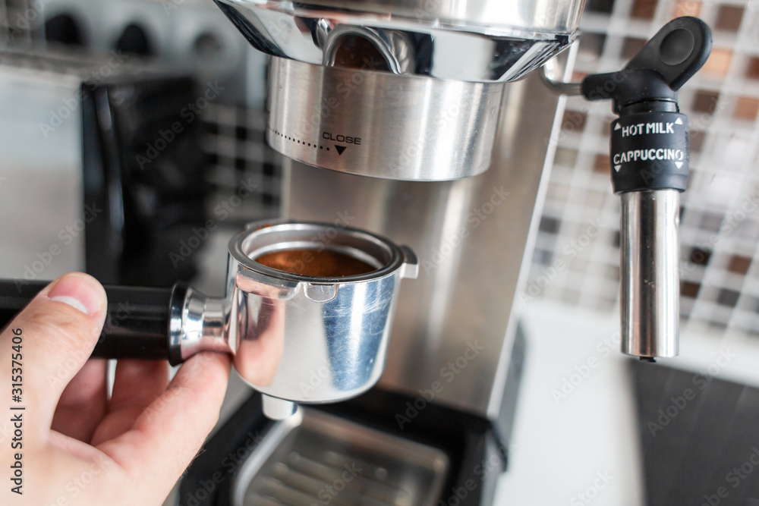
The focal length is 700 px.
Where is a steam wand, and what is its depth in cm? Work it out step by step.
Location: (649, 177)
Edges: (646, 359), (664, 26)
Size in pixels = sqrt((664 - 646)^2 + (359 - 26)^2) = 333 px
True size: about 13.0 cm
Depth = focal length * true size / size in pixels = 700 * 13.0 / 333 = 27.3 cm
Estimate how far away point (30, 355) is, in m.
0.272
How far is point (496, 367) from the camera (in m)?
0.384
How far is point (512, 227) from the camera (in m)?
0.365
